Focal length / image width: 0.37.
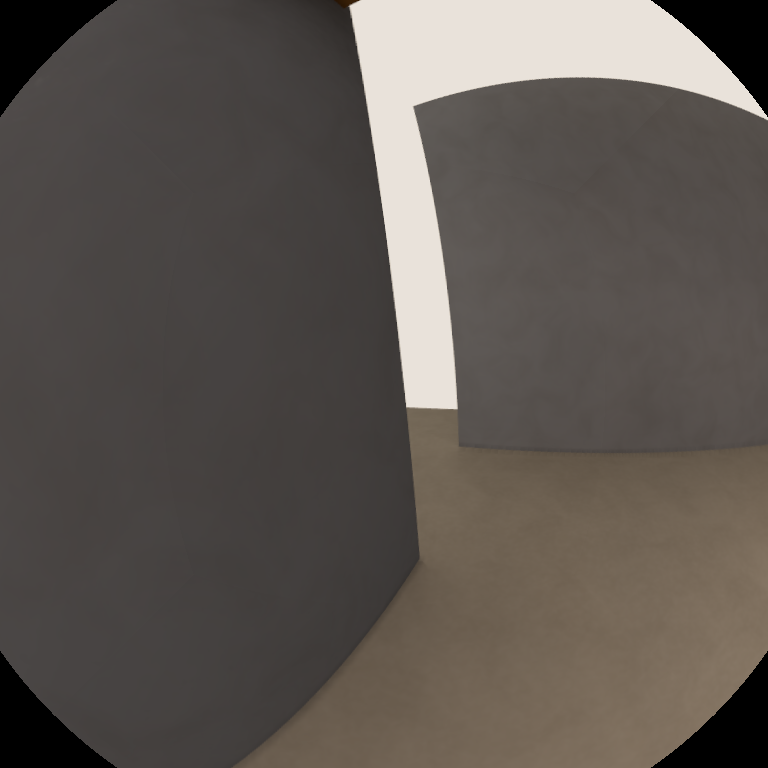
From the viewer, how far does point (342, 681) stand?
0.734 meters

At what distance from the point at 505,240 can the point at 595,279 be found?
944mm

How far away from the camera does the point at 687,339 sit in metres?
1.532

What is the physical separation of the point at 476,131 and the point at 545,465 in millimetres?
3529

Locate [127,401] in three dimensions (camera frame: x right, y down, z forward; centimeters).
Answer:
(-46.9, 3.2, 36.4)

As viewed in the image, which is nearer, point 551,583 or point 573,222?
point 551,583

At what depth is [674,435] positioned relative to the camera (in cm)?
174.7

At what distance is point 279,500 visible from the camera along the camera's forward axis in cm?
68.0

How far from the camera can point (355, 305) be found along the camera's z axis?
0.980 metres

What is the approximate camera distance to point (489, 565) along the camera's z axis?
1.362m

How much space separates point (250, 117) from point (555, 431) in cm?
317.1

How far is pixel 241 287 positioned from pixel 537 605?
1.823 metres

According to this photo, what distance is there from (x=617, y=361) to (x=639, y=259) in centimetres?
101.4

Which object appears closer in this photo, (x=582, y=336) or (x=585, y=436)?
(x=582, y=336)

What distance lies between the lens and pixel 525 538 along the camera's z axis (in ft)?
4.935

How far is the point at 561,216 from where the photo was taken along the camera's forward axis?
1.946m

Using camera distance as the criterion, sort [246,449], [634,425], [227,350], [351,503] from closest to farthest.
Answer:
[227,350]
[246,449]
[351,503]
[634,425]

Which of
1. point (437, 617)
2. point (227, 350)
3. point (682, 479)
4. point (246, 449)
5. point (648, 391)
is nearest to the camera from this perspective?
point (227, 350)

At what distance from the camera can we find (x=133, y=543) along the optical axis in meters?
0.330

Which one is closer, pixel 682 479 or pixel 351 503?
pixel 351 503

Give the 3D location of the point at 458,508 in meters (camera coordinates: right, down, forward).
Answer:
(0.577, 0.964, 1.986)

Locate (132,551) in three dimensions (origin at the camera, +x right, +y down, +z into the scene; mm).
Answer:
(-494, 329, 323)

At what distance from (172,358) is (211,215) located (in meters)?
0.341
